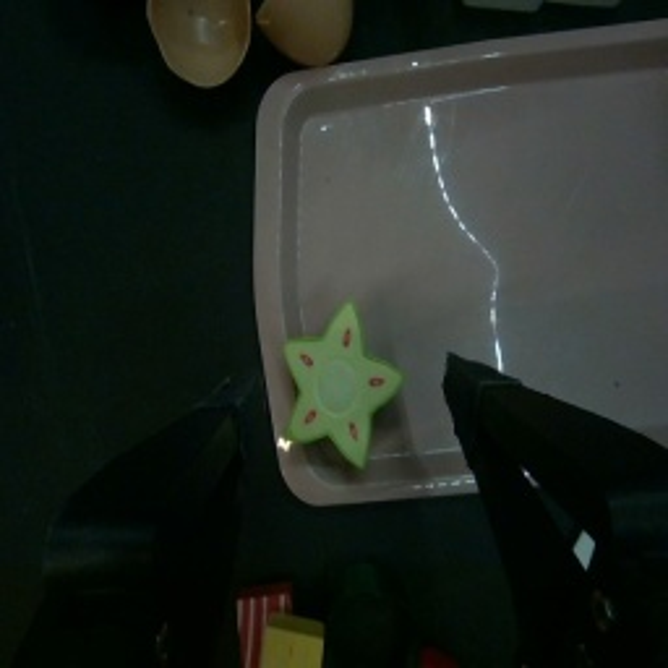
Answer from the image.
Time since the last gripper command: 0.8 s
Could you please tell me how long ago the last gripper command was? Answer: 0.8 s ago
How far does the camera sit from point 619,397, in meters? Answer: 0.214
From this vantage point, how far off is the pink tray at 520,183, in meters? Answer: 0.222
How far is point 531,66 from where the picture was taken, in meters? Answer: 0.218
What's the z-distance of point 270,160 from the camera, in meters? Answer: 0.225
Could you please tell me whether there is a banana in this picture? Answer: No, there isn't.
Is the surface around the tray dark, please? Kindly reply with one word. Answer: Yes
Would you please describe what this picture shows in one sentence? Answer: Two dark gripper fingers reach toward a green star-shaped fruit slice with red marks, which rests in the corner of a pale pink tray on a dark surface.
